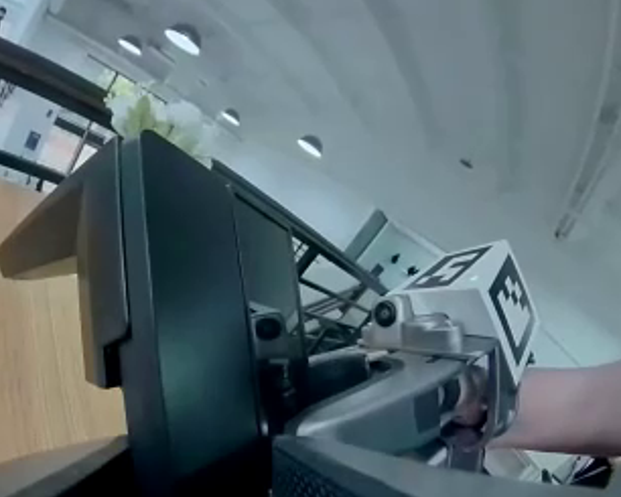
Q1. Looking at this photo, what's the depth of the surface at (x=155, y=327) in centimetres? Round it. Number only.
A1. 6

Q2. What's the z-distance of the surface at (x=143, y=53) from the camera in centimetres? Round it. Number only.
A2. 470

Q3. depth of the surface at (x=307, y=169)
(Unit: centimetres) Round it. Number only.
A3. 684

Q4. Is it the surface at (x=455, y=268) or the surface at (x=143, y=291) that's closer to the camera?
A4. surface at (x=143, y=291)

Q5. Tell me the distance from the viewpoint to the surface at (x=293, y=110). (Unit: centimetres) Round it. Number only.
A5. 584

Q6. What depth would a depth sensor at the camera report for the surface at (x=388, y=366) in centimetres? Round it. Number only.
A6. 17

